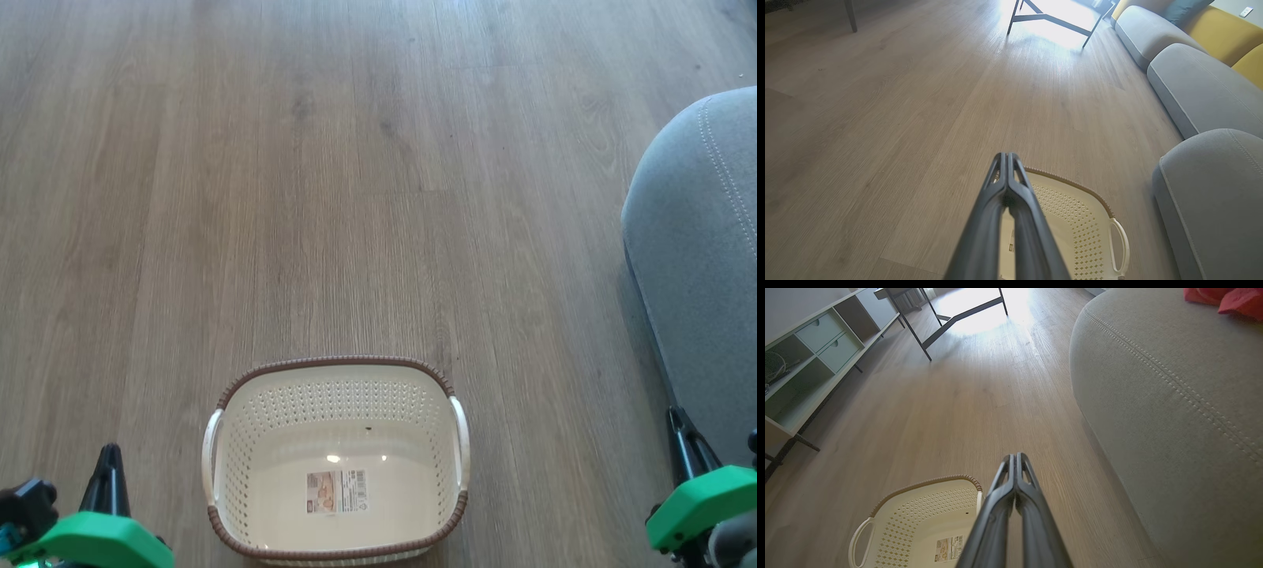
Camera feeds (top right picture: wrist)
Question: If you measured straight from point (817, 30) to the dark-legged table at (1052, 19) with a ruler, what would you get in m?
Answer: Approx. 1.415 metres.

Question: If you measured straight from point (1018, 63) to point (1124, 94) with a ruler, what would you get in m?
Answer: Approx. 0.737 metres.

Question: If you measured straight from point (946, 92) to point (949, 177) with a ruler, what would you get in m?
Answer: Approx. 0.384 metres.

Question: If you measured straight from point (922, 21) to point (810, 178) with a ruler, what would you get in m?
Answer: Approx. 1.017 metres.

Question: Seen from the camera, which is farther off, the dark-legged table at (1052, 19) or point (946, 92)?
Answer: The dark-legged table at (1052, 19).

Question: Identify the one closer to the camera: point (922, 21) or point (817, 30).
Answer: Point (817, 30).

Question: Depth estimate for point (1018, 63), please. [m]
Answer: Approx. 1.098 metres.

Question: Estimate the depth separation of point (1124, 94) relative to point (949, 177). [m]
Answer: Approx. 0.702 metres.

